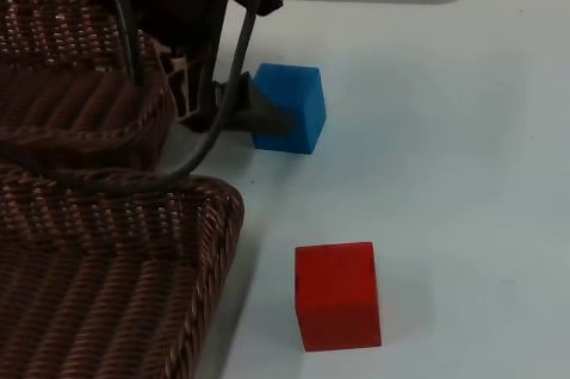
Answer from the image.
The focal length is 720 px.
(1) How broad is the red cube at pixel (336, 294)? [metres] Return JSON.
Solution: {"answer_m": 0.050}
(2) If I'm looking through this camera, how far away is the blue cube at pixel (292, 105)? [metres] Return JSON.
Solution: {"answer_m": 0.554}
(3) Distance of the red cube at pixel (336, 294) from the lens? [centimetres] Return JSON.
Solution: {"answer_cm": 43.3}
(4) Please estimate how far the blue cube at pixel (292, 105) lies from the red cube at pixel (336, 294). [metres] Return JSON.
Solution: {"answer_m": 0.189}
